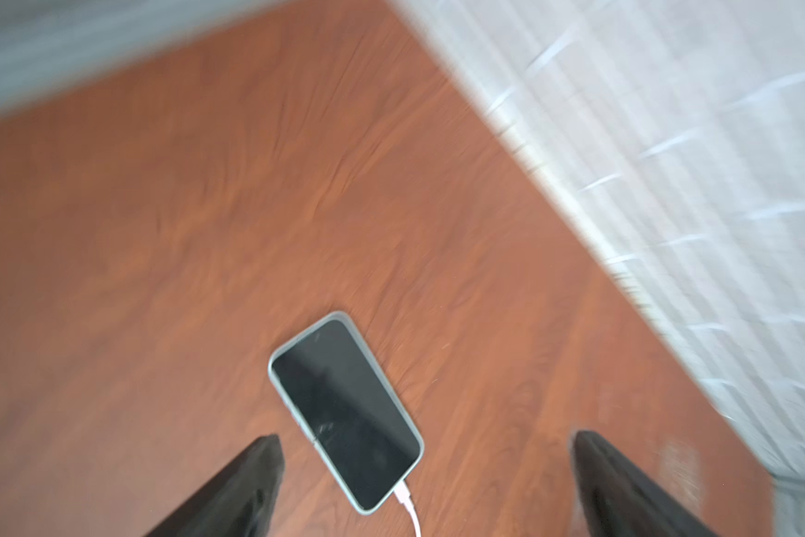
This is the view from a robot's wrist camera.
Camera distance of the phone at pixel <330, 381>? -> 10.6 in
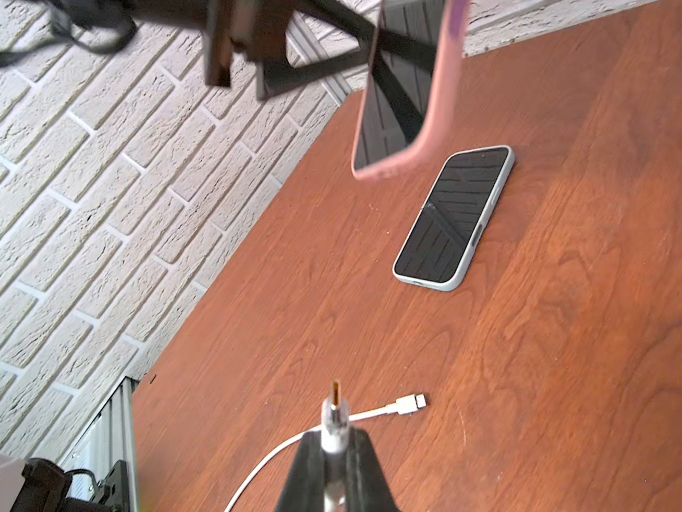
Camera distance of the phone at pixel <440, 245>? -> 13.2 in
